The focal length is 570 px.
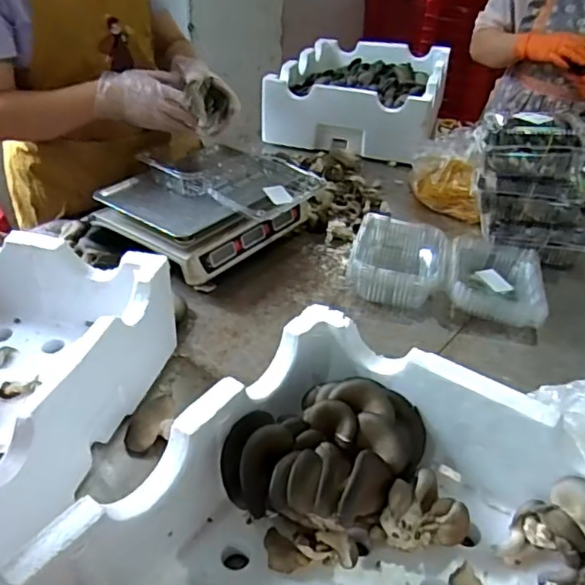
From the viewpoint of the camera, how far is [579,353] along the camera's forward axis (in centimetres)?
88.7

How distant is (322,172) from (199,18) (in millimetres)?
1205

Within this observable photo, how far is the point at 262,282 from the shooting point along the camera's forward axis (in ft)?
3.446

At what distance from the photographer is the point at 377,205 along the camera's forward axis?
1.321 meters

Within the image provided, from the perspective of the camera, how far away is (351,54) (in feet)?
6.607

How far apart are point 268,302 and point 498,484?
0.497 meters

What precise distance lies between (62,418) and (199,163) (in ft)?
2.454

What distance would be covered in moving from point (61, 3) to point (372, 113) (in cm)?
78.7

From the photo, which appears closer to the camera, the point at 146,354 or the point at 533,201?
the point at 146,354

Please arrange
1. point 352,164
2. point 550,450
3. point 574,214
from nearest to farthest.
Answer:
point 550,450
point 574,214
point 352,164

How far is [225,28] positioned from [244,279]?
1.640 m

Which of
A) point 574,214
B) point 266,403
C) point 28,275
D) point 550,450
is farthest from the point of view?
point 574,214

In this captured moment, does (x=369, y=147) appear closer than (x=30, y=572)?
No

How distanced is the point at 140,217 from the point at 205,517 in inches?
23.97

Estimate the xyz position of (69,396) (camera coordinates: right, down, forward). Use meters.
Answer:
(-0.230, 0.107, 0.590)

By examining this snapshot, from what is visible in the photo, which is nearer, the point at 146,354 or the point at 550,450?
the point at 550,450

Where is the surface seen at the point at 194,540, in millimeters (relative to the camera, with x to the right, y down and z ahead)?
(-102, 258, 597)

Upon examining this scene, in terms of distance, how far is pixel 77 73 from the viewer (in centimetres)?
109.8

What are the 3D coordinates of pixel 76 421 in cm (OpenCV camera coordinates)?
(-23.2, 13.8, 61.5)

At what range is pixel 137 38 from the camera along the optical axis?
1155 mm

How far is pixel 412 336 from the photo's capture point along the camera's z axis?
926mm

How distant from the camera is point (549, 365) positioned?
88.0 cm

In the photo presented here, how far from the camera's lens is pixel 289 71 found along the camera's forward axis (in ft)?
5.472
